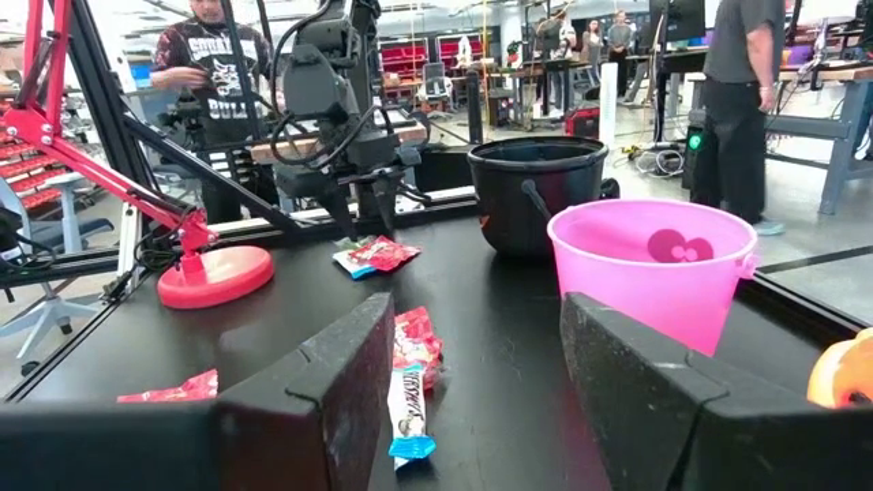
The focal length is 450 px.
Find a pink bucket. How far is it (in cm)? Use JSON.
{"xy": [664, 284], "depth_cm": 28.5}
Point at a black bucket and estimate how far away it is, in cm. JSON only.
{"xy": [538, 172], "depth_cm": 49.5}
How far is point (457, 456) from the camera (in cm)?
30.0
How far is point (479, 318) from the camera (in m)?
0.46
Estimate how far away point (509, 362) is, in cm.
38.9
